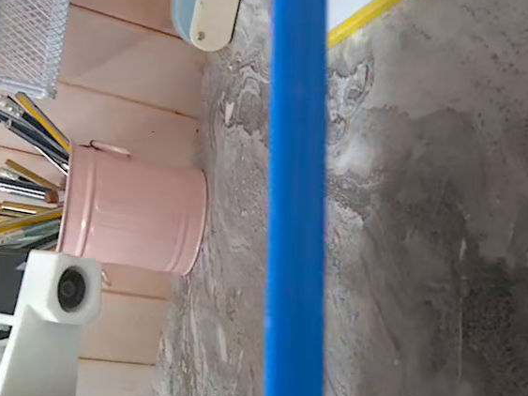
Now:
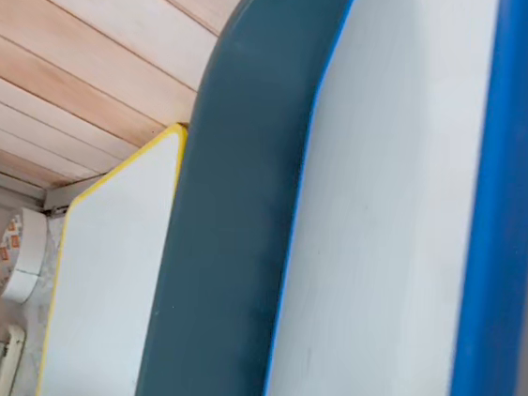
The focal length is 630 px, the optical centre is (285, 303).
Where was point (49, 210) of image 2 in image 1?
out of view
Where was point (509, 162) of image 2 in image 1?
moved
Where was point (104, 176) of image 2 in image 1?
out of view
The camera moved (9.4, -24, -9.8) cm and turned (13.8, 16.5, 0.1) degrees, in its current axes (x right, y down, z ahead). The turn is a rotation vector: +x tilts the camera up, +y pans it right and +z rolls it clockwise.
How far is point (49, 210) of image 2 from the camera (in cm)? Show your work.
Same point in image 1: out of view, so can't triangulate
Estimated depth ~ 69.2 cm
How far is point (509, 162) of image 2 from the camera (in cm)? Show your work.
Same point in image 1: it moved, so can't triangulate
Estimated depth ~ 6.8 cm
